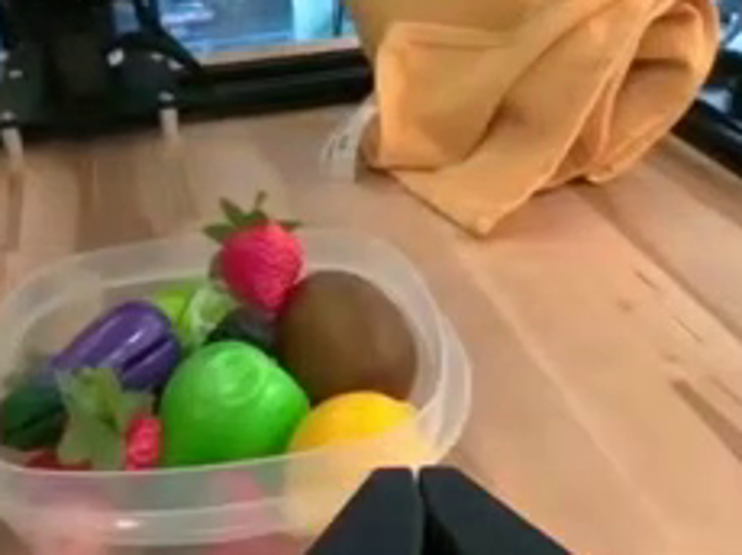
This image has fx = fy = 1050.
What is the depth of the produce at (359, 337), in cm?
38.1
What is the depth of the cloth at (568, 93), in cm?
60.1
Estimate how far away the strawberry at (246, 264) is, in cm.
40.0
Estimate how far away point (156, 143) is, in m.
0.699
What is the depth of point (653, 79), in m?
0.591
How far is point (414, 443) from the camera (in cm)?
32.9
